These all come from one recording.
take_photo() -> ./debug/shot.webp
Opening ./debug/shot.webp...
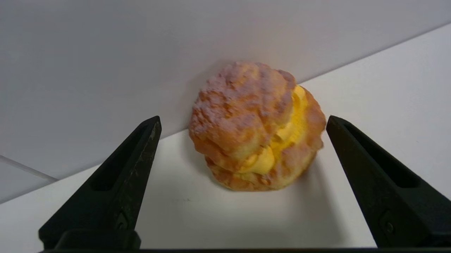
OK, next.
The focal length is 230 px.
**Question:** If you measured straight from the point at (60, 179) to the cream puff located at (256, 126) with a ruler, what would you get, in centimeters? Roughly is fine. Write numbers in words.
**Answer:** Seventeen centimetres.

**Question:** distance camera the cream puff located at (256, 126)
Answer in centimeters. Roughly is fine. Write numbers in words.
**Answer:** Eleven centimetres.

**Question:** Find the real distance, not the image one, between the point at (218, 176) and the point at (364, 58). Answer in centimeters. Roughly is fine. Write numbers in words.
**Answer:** Sixteen centimetres.

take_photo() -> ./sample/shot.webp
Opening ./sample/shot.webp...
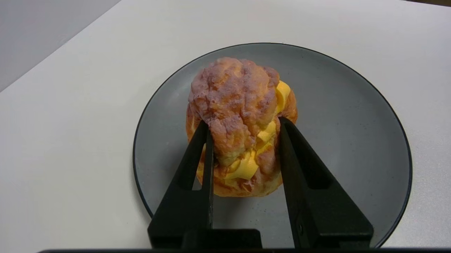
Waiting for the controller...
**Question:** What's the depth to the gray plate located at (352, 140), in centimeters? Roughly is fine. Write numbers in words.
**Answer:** Twenty centimetres.

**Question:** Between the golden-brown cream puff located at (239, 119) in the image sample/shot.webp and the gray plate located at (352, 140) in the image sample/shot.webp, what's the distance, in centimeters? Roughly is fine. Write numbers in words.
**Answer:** Fourteen centimetres.

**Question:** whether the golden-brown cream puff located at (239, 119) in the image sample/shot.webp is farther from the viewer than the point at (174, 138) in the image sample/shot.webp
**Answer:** No.

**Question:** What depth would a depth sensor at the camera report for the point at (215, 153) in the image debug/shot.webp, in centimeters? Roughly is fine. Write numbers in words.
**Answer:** Twelve centimetres.

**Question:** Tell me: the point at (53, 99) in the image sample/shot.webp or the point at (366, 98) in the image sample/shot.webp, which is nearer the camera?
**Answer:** The point at (366, 98) in the image sample/shot.webp.

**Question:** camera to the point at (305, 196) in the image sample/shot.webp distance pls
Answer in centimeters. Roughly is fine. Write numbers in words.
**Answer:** Seven centimetres.

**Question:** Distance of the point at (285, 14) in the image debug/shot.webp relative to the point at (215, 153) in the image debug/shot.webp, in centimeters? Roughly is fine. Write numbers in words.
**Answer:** Nine centimetres.

